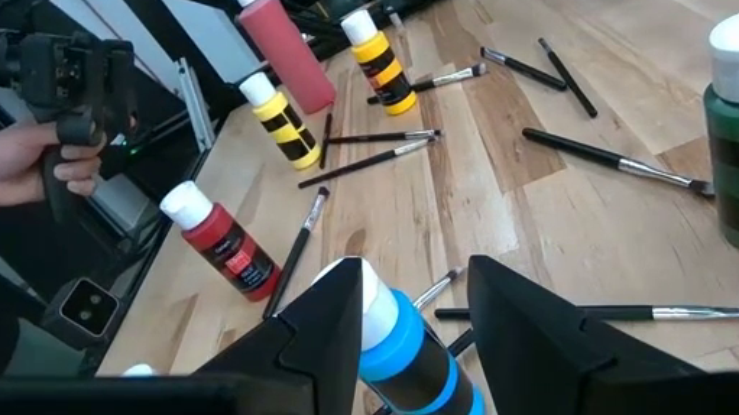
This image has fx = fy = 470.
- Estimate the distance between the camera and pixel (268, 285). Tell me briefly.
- It's 35.0 cm away.
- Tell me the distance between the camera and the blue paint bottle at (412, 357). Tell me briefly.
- Maybe 17.3 cm.
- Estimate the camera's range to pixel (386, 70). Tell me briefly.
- Estimated at 43.5 cm.
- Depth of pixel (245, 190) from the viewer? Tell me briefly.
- Its depth is about 51.8 cm.
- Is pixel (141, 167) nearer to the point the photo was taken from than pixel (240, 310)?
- No
